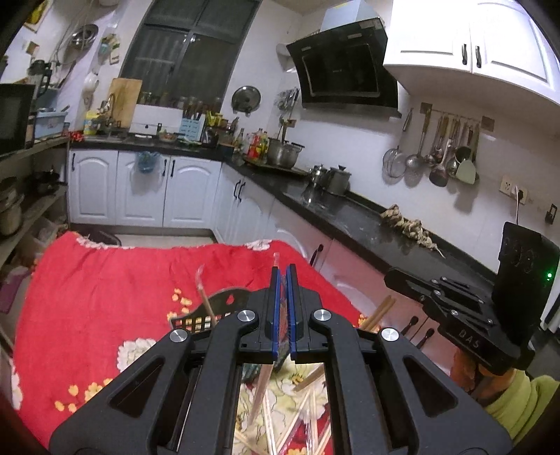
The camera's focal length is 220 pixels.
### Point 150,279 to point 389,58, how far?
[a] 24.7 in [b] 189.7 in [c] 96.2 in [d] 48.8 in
d

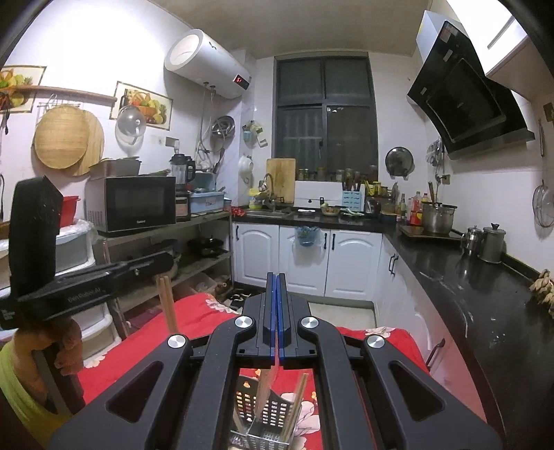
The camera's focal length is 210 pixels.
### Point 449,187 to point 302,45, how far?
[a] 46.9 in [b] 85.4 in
b

